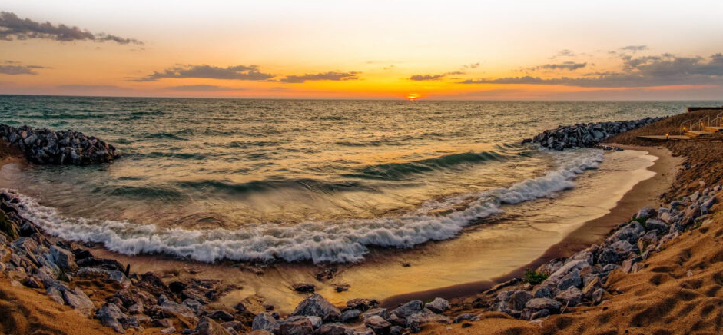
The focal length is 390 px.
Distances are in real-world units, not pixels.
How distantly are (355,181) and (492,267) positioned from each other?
372 inches

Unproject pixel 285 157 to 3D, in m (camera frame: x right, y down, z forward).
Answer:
(-4.64, -0.63, 23.99)

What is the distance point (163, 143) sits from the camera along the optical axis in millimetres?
29648

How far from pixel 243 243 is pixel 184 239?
1.55m

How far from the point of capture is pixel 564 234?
1032cm

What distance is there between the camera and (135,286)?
21.9 ft

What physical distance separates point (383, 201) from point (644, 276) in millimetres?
9255

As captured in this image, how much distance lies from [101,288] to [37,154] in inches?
778

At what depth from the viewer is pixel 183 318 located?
573cm

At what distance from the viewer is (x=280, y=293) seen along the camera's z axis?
7520mm

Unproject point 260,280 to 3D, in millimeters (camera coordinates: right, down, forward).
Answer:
(-2067, 2320, 8048)

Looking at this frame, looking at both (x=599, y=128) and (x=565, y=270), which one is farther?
(x=599, y=128)

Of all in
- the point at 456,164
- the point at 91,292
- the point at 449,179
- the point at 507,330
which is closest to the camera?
the point at 507,330

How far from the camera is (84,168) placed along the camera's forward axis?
19758 millimetres

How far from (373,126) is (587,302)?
4378 cm

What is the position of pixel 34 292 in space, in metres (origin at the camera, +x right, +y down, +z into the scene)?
(-4.27, 1.64, 5.20)

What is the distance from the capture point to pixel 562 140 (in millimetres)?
31130

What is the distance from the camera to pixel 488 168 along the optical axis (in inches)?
838

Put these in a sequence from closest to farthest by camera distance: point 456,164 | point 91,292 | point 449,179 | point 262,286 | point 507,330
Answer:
point 507,330, point 91,292, point 262,286, point 449,179, point 456,164

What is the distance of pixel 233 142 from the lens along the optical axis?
100 ft

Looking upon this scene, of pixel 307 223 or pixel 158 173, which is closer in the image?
pixel 307 223

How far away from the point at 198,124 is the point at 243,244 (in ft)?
130

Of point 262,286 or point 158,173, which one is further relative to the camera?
point 158,173
